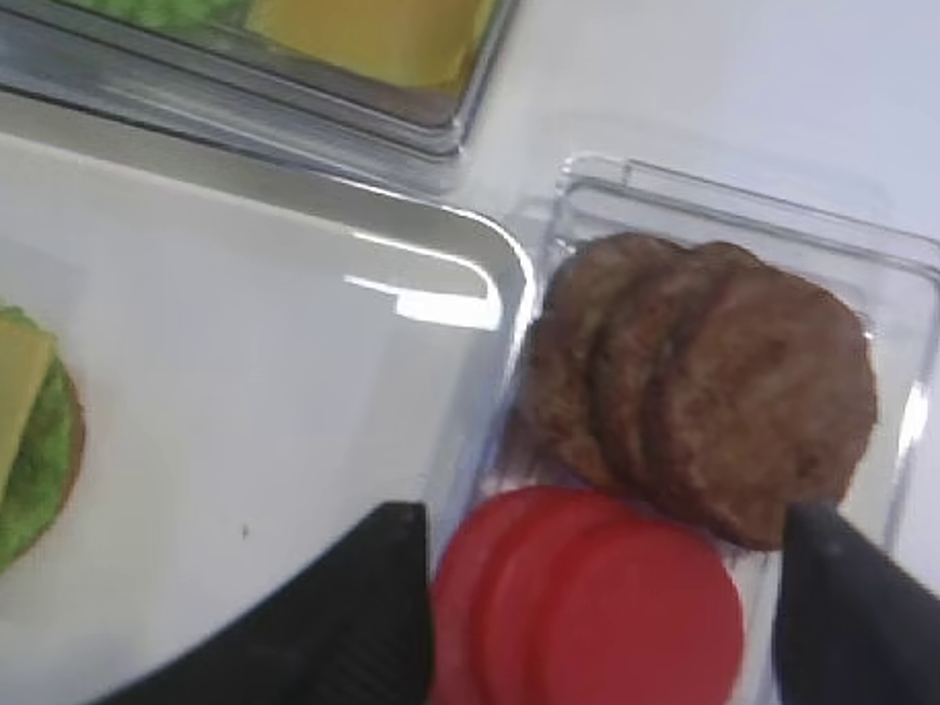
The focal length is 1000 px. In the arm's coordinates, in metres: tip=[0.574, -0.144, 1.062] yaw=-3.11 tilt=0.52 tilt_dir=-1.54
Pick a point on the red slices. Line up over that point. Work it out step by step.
Red slices: pixel (595, 632)
Spot straight below the gripper: (602, 539)
Error right in the image: about -0.002 m
Error up in the image: about -0.028 m
Image right, in the arm's axes = (cos(yaw), sin(yaw)) = (cos(-3.11), sin(-3.11)) = (-1.000, -0.032)
Image up, in the arm's axes = (-sin(yaw), cos(yaw)) = (0.032, -1.000)
Move = error right * image right + error up * image up = -0.002 * (-1.000, -0.032) + (-0.028) * (0.032, -1.000) = (0.001, 0.028) m
New position = tip + move = (0.574, -0.144) + (0.001, 0.028) = (0.575, -0.116) m
Length of the move = sqrt(0.001^2 + 0.028^2) = 0.028 m
Lined up before the move (within 0.02 m)? 0.028 >= 0.02, so no
